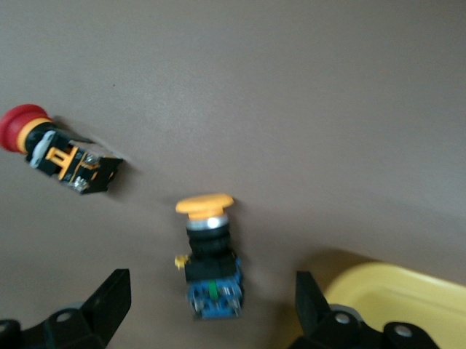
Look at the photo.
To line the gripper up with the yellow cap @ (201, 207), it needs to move 10mm left.
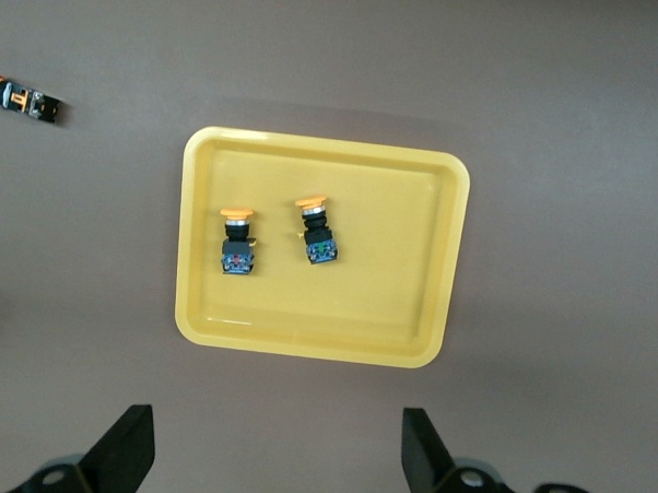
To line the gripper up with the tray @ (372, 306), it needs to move 93mm right.
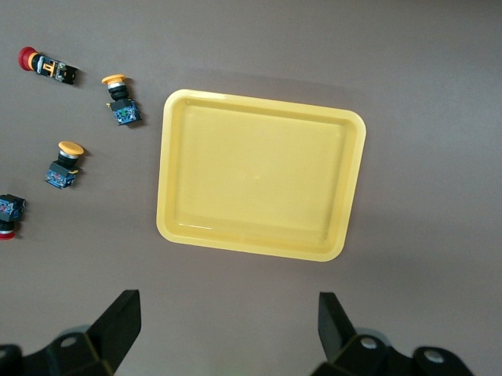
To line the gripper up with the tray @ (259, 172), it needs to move 26mm right.
